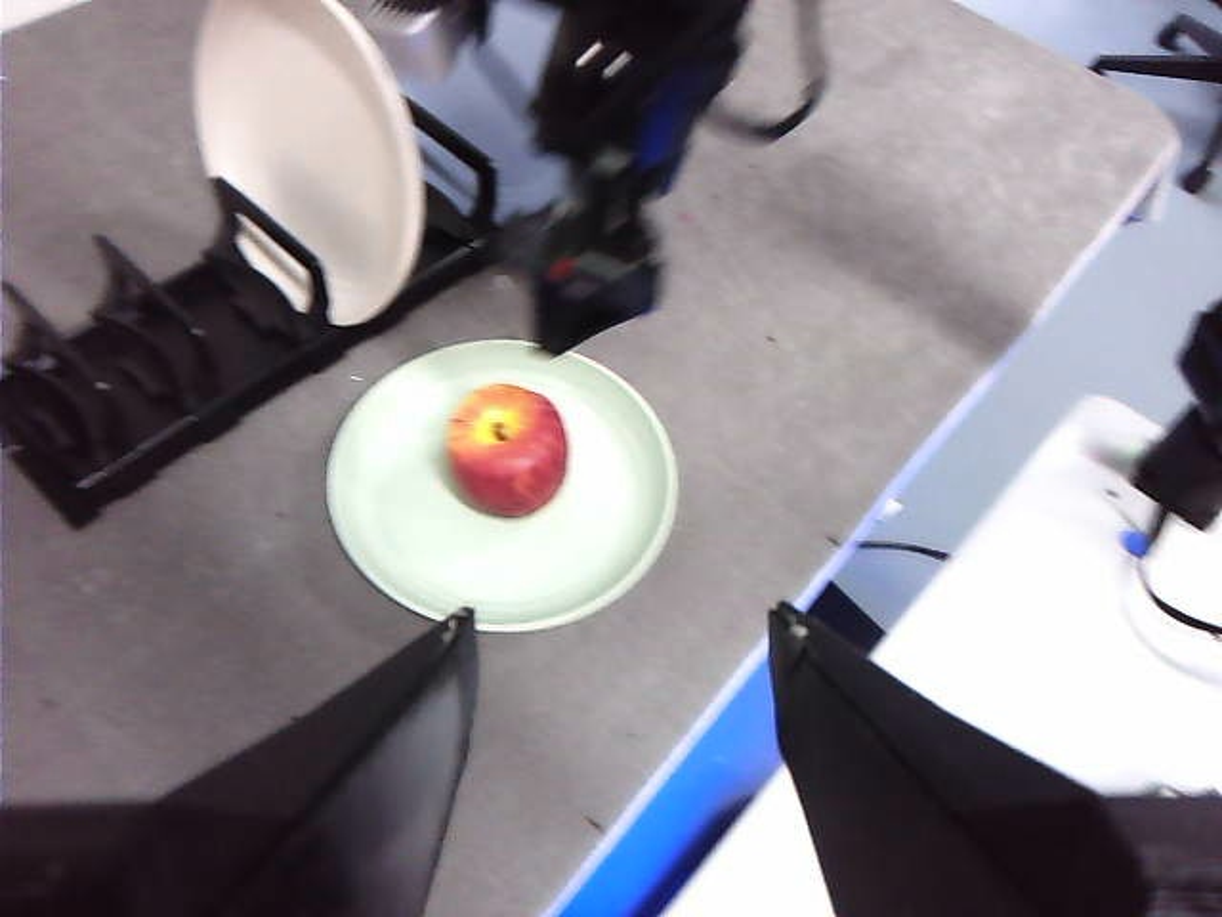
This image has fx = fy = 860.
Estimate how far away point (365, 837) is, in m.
0.09
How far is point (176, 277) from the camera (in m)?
0.57
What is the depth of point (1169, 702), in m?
0.50
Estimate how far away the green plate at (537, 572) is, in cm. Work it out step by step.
Physical size ≈ 20.1 cm
Edge pixels: (327, 485), (676, 485)
Size in the image = 676 - 327 = 349 px
Depth = focal length * physical size / size in the image = 860 * 20.1 / 349 = 49.5 cm
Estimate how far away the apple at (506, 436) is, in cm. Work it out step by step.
Physical size ≈ 7.5 cm
Edge pixels: (506, 384), (506, 514)
Size in the image = 514 - 384 = 130 px
Depth = focal length * physical size / size in the image = 860 * 7.5 / 130 = 49.6 cm
